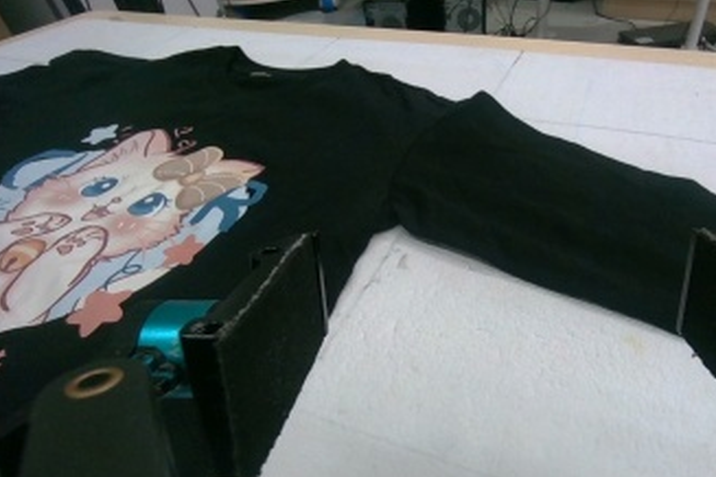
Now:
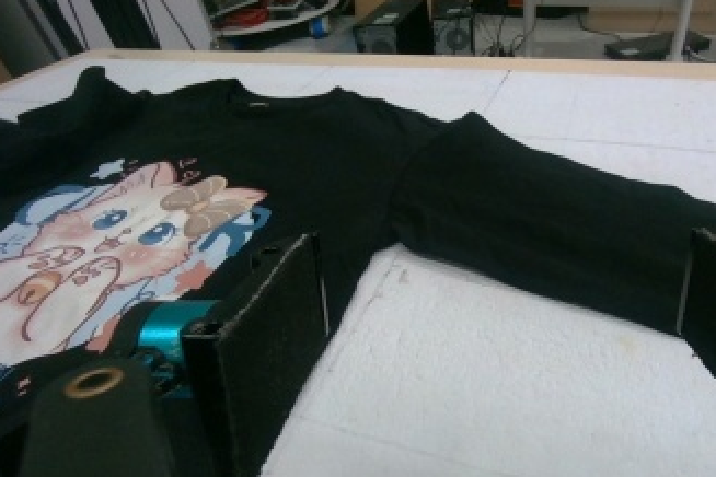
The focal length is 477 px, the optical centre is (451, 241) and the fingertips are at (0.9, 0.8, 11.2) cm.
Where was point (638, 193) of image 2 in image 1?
[653, 185]
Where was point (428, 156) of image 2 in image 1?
[434, 136]
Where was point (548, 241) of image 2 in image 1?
[556, 232]
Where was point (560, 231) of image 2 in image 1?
[569, 222]
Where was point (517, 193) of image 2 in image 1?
[526, 179]
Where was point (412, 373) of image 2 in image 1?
[407, 364]
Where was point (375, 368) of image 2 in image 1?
[369, 358]
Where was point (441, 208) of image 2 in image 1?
[445, 192]
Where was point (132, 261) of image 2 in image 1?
[120, 232]
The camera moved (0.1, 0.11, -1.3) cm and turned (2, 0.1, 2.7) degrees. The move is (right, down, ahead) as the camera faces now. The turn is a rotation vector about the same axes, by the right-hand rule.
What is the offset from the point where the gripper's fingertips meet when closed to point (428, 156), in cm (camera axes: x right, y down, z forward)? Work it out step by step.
Same point in image 1: (434, 136)
Lens distortion: small
With the camera's turn undone = (434, 136) rotated by (-2, -0.1, -2.7) degrees = (429, 154)
Shift in y = 154 - 156 = -2 px, too small to triangulate
Depth: about 33.6 cm
Right of the camera = (x - centre x) * depth / focal length = (428 - 451) * 33.6 / 477 = -1.6 cm
Down from the camera = (y - centre y) * depth / focal length = (156 - 241) * 33.6 / 477 = -6.0 cm
From the fingertips = (right, down, depth) - fingertips = (-1.6, -6.0, 33.6) - (0.9, 0.8, 11.2) = (-2.5, -6.8, 22.4) cm
Between the fingers? no
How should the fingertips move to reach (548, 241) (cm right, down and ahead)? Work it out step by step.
Same point in image 1: (556, 232)
Lens distortion: small
With the camera's turn undone = (556, 232) rotated by (-2, -0.1, -2.7) degrees = (555, 244)
Shift in x = 555 - 548 = 7 px, too small to triangulate
Depth: about 26.2 cm
Right of the camera = (x - centre x) * depth / focal length = (548 - 451) * 26.2 / 477 = 5.3 cm
Down from the camera = (y - centre y) * depth / focal length = (241 - 241) * 26.2 / 477 = 0.0 cm
From the fingertips = (right, down, depth) - fingertips = (5.3, 0.0, 26.2) - (0.9, 0.8, 11.2) = (4.4, -0.8, 15.0) cm
Between the fingers? no
